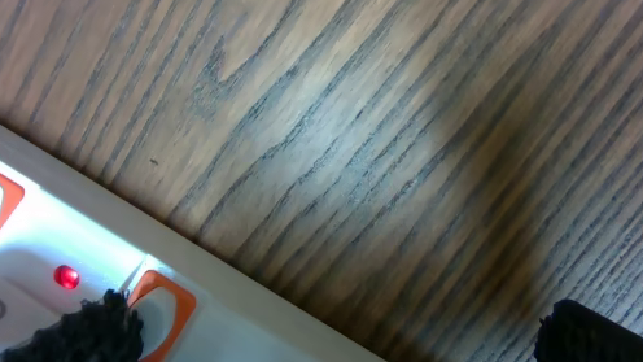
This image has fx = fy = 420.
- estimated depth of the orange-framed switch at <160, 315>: 0.105 m.
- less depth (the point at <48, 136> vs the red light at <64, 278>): The red light at <64, 278>.
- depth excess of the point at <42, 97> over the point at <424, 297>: 0.020 m.
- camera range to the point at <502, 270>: 0.107 m.
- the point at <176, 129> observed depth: 0.123 m.
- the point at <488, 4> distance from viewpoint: 0.100 m.
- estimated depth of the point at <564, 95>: 0.099 m.
